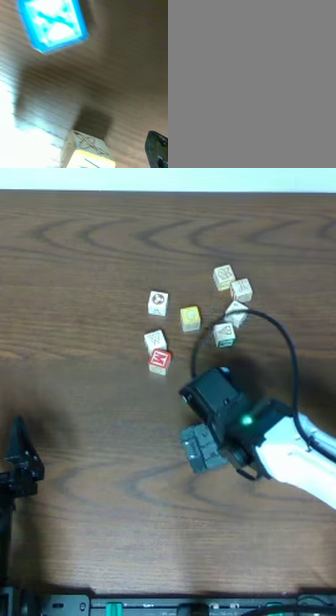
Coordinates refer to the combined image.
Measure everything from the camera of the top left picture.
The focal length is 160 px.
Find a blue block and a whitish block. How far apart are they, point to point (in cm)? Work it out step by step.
Blue block: pixel (53, 24), depth ≈ 8.7 cm
Whitish block: pixel (87, 153), depth ≈ 10.2 cm
Gap across the image ≈ 7.9 cm
Depth gap = 10.2 - 8.7 = 1.5 cm
Distance = √(gap across the image² + depth gap²) = √(7.9² + 1.5²) = 8.0 cm
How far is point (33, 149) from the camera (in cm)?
13.0
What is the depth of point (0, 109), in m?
0.124
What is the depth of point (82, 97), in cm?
12.6
